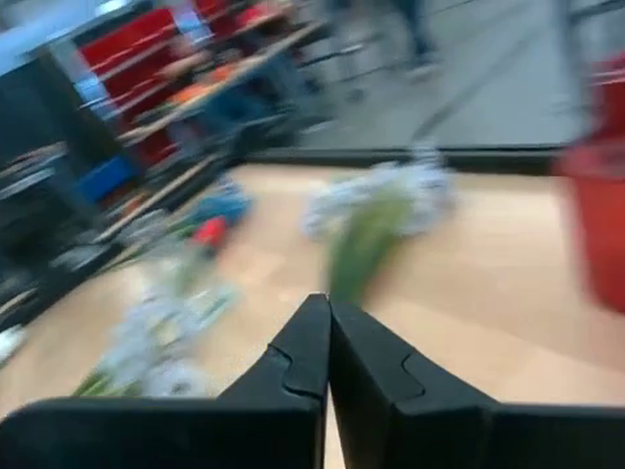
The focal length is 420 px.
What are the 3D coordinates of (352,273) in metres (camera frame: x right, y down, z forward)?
(0.032, 0.031, 0.340)

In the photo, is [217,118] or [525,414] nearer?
[525,414]

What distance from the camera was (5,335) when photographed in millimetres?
558

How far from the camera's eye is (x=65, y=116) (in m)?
4.03

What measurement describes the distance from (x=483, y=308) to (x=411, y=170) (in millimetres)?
171

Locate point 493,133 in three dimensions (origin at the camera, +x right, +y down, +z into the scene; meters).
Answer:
(0.963, -0.536, 2.303)

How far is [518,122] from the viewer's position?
2.29 m

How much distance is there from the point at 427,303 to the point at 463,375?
6.6 cm

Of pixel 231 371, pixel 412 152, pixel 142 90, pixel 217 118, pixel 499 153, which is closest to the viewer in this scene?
pixel 231 371

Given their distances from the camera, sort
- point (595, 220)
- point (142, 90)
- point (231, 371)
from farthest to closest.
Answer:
point (142, 90) → point (231, 371) → point (595, 220)

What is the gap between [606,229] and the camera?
0.655 feet

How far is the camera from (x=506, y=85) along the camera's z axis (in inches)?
106.95

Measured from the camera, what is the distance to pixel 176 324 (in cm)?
37.7

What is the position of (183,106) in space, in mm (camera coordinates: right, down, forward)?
(-924, -911, 2971)

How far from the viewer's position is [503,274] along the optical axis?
11.60 inches

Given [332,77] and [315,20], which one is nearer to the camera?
[315,20]

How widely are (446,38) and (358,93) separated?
0.97 meters

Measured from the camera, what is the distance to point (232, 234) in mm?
551

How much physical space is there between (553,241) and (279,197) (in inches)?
13.95

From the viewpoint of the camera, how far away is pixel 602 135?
7.76 inches

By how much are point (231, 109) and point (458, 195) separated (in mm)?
3150

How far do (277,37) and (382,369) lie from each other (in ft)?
13.04
